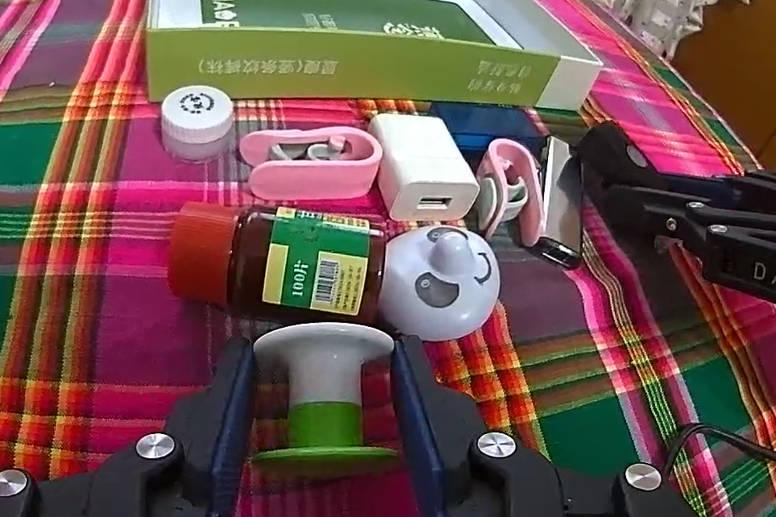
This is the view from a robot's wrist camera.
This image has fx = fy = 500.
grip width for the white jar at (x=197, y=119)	1.1 in
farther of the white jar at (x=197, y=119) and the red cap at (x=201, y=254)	The white jar
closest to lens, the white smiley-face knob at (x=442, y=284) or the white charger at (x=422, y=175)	The white smiley-face knob
